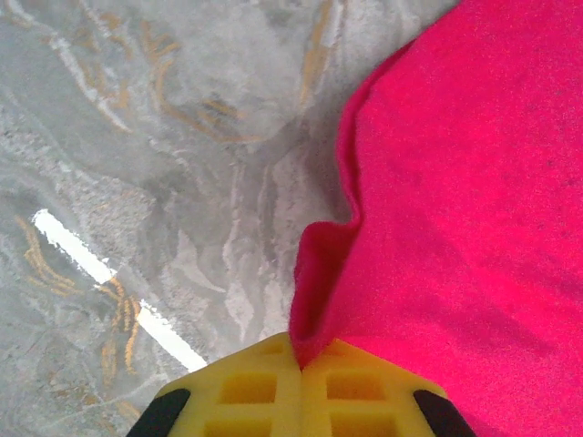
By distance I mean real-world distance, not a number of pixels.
dist the point at (x=230, y=183) to the point at (x=394, y=350)?

About 13.0 cm apart.

Distance of the point at (x=47, y=339) from the lens?

Estimated at 16.1 cm.

Looking at this photo, what's the depth of the point at (x=230, y=183)?

16.5 cm, roughly.

How far do you reckon the point at (x=47, y=339) is from the point at (x=183, y=372)?

Somewhere around 6.4 cm.

From the camera's point of view, is the point at (x=326, y=385) more than 4.7 cm away? Return a boolean.

true

What's the range from the camera to the point at (x=394, y=350)?

Roughly 20.1 cm from the viewpoint.

Let me check the distance from the point at (x=326, y=385) to the point at (x=505, y=367).

Around 20.6 cm, point to point.

